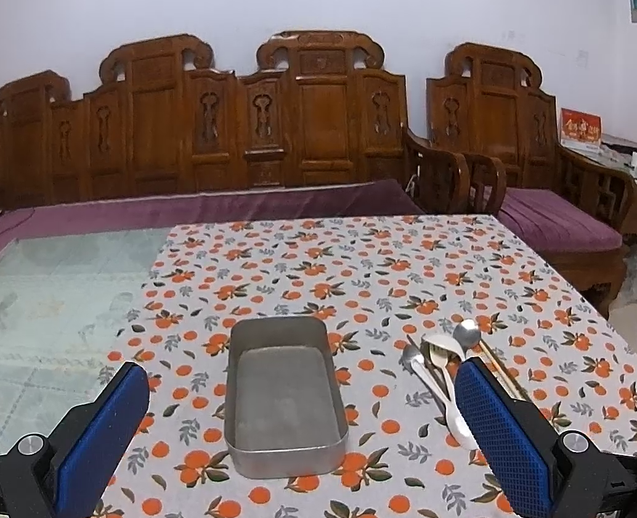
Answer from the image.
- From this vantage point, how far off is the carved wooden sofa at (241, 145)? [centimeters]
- Approx. 146.6 centimeters
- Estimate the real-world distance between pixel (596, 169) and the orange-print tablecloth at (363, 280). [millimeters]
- Approx. 1312 millimeters
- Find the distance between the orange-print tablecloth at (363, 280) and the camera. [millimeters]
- Approx. 678 millimeters
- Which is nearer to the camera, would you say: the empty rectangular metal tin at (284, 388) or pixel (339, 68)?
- The empty rectangular metal tin at (284, 388)
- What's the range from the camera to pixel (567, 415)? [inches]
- Approx. 15.1 inches
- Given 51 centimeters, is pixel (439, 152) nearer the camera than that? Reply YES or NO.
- NO
